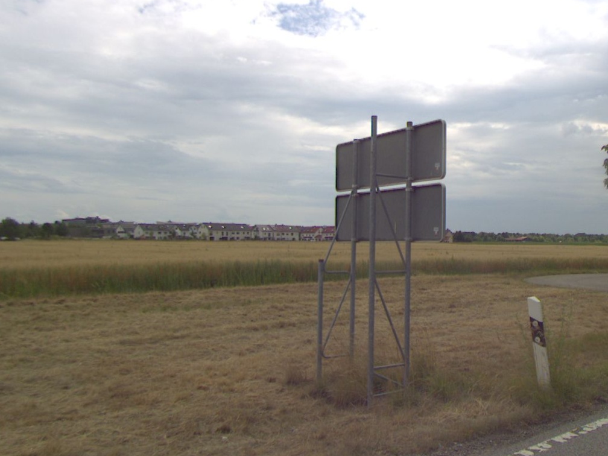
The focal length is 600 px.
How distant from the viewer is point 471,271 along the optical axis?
3236 cm

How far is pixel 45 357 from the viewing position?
29.2 feet

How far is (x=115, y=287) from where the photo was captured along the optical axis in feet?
64.1

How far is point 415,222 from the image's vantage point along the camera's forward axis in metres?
6.57

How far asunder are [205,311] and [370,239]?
283 inches

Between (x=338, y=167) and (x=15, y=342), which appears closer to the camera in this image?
(x=338, y=167)

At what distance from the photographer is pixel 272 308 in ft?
46.9

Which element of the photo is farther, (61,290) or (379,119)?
(61,290)

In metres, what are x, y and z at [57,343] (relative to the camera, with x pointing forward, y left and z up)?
(10.09, 3.86, -1.77)

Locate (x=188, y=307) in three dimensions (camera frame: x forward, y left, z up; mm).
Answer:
(15057, 2750, -1859)

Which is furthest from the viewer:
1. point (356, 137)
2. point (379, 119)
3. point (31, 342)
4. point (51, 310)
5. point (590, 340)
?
point (51, 310)

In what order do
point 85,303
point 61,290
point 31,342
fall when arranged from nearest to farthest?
point 31,342
point 85,303
point 61,290

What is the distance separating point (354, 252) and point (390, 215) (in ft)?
2.39

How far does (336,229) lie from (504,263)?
98.6 feet

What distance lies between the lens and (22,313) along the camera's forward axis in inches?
559

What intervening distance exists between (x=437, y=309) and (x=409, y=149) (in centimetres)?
887

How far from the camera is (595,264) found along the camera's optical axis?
39.1 m

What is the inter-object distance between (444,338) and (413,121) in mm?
4679

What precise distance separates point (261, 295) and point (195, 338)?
7082mm

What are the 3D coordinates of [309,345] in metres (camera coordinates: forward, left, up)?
(9.62, -0.10, -1.82)

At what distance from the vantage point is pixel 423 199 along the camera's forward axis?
6.47 m

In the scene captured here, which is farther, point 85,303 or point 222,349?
point 85,303

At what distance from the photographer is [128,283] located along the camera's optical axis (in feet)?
65.4
